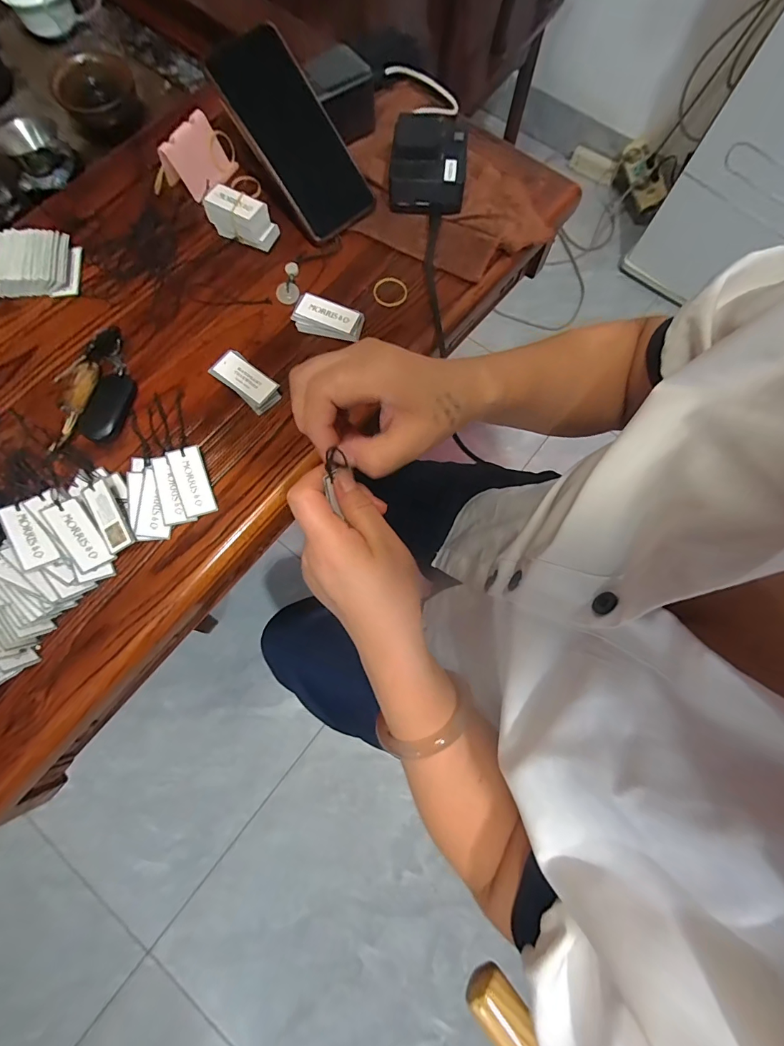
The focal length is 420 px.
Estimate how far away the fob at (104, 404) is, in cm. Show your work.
Edge pixels: (127, 372), (91, 441)
Real span ≈ 6.9 cm
Apparent span = √((127 − 91)² + (441 − 372)²) = 78 px
Distance = focal length × real span ÷ apparent span = 420 × 6.9 ÷ 78 = 37.2 cm
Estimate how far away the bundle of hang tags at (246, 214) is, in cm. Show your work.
Edge pixels: (202, 201), (279, 236)
Real span ≈ 8.3 cm
Apparent span = √((279 − 202)² + (236 − 201)²) = 85 px
Distance = focal length × real span ÷ apparent span = 420 × 8.3 ÷ 85 = 41.0 cm
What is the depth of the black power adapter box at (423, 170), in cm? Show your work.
Edge pixels: (429, 113), (429, 215)
Real span ≈ 10.1 cm
Apparent span = 215 − 113 = 102 px
Distance = focal length × real span ÷ apparent span = 420 × 10.1 ÷ 102 = 41.6 cm
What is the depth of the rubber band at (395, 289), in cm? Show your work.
Edge pixels: (372, 292), (408, 292)
Real span ≈ 3.5 cm
Apparent span = 408 − 372 = 36 px
Distance = focal length × real span ÷ apparent span = 420 × 3.5 ÷ 36 = 40.8 cm
